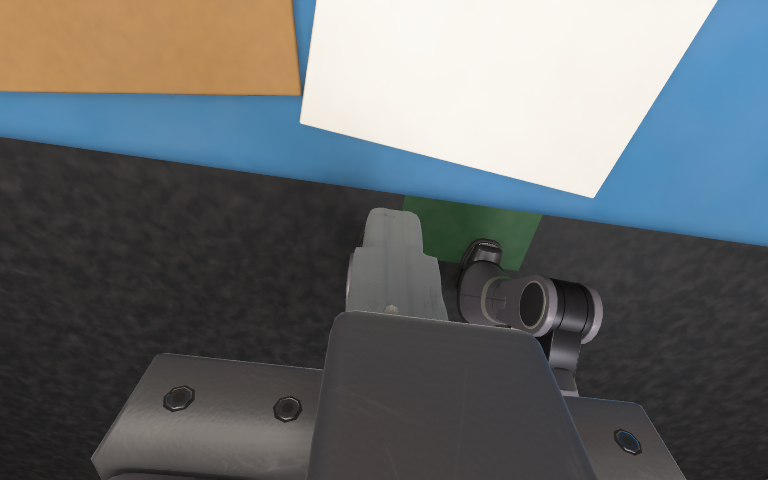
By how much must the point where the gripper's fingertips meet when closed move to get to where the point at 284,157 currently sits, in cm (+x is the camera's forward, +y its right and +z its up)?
(1.4, -4.7, 3.7)

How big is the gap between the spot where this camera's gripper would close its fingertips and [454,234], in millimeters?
903

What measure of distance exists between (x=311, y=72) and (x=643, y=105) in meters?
0.14

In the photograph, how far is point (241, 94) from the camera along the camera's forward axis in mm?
155

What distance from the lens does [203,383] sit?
0.07 m

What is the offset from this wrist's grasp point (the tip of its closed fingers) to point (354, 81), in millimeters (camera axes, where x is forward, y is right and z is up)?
(-5, -14, 63)

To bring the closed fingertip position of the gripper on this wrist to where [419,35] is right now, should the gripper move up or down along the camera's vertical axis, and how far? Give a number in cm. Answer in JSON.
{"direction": "up", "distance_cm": 7.6}

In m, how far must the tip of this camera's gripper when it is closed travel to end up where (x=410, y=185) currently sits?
0.04

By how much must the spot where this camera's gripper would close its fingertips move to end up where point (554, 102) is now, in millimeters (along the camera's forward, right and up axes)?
(-1, 68, 56)

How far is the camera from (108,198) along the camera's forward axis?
992mm

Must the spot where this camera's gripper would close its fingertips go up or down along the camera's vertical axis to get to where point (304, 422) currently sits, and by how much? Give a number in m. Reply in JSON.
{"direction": "down", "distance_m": 0.031}

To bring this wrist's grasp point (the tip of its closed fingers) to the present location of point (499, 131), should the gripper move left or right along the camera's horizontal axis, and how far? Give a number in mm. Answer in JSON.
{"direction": "right", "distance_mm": 47}

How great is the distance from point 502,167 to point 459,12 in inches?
2.58

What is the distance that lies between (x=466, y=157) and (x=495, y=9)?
2.22 inches

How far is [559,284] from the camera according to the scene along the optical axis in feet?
2.17

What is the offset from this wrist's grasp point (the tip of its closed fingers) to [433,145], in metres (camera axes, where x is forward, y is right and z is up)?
(0.009, 0.019, 0.041)

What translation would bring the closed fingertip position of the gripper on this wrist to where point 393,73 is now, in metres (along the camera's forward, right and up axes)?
(-0.007, 0.002, 0.065)

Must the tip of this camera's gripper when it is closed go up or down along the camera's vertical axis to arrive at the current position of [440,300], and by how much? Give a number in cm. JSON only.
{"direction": "down", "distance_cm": 1.8}

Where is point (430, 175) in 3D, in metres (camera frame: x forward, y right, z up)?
(0.177, 0.022, 0.030)

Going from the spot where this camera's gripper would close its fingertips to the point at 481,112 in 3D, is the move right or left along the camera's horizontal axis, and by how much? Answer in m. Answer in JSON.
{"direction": "right", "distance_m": 0.038}
